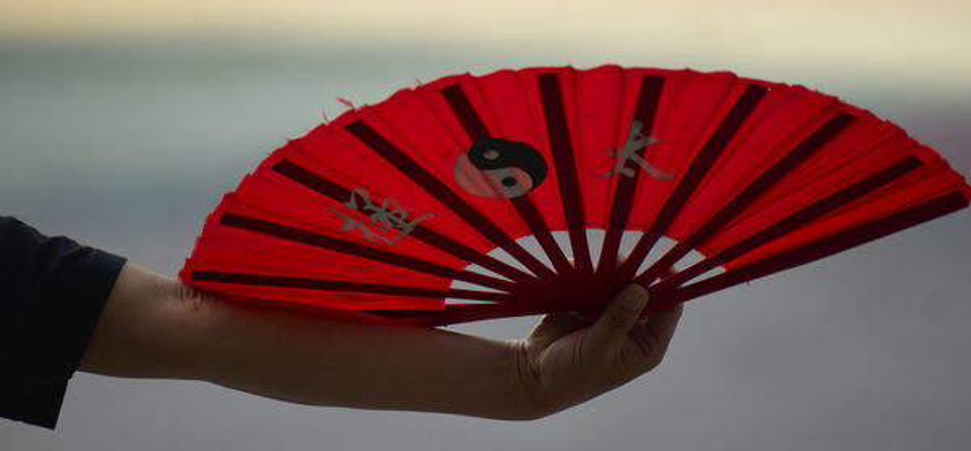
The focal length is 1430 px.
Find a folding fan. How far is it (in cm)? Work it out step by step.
Location: (555, 189)
Edges: (206, 228), (944, 164)
Span in the image = √((944 - 206)² + (228 - 164)²) = 741 px
Physical span ≈ 57.0 cm
Distance from the camera = focal length × physical span / span in the image = 1430 × 57.0 / 741 = 110.0 cm
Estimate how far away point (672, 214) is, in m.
1.111
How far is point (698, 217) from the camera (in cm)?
111.0
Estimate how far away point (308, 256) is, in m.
1.144
